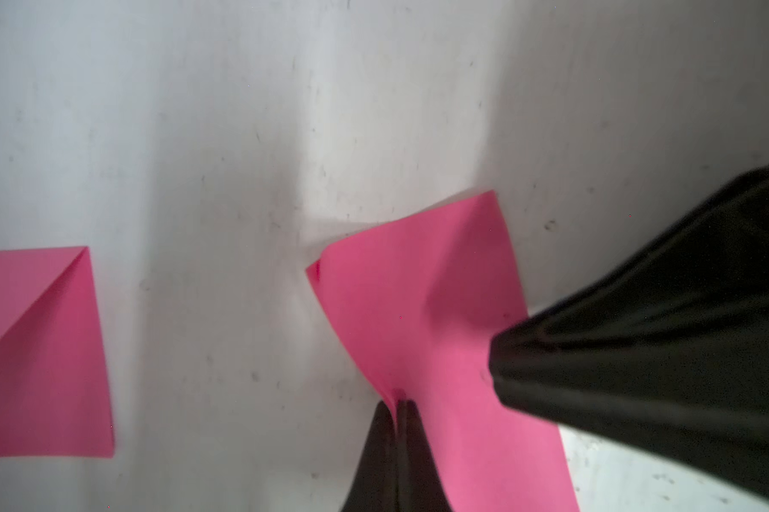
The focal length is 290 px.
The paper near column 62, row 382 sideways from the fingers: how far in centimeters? Left by 13 cm
